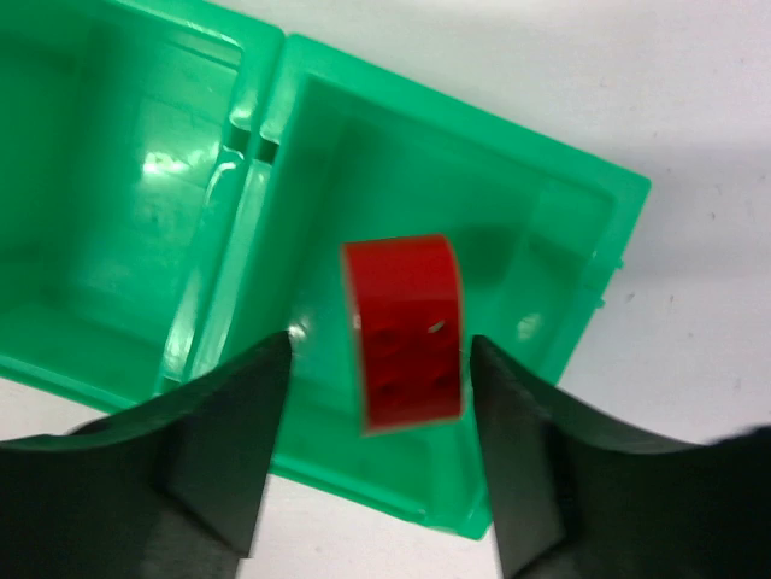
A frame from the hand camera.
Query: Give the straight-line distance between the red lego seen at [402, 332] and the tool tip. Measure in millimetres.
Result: Something like 13 mm.
